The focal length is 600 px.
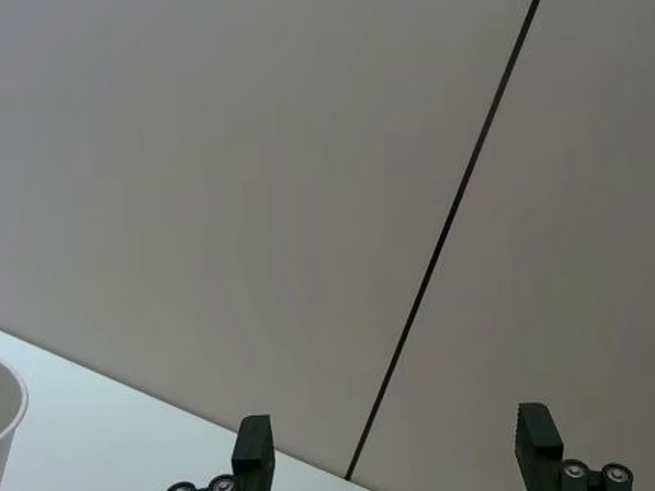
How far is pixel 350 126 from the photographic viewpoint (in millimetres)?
463

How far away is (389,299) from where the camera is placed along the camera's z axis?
0.50 m

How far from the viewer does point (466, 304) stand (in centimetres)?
47.9

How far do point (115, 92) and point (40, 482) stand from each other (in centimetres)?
30.3

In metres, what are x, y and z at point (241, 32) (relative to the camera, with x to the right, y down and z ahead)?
(-0.065, -0.163, 0.463)

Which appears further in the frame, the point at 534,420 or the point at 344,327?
the point at 344,327

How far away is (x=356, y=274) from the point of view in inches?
19.59

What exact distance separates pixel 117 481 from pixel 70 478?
32 millimetres

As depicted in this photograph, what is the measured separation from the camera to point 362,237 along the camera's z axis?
0.49 m

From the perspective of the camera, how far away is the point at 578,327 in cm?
45.9

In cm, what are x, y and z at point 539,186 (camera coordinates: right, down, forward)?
(16.1, -4.5, 43.8)

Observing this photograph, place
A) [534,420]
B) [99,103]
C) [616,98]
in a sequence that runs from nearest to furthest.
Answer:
[534,420]
[616,98]
[99,103]

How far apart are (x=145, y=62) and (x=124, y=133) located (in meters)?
0.06

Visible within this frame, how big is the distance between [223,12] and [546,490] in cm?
42.3

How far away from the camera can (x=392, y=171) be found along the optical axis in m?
0.46

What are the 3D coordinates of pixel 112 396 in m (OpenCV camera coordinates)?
(-0.187, 0.133, 0.539)

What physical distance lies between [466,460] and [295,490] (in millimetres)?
154

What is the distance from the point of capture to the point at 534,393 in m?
0.48

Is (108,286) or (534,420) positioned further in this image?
(108,286)

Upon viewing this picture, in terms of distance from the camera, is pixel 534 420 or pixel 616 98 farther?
pixel 616 98

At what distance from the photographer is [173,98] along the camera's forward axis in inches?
19.40

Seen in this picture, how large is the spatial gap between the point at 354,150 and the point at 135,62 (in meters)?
0.19

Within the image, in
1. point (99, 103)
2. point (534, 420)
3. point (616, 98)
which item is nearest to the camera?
point (534, 420)
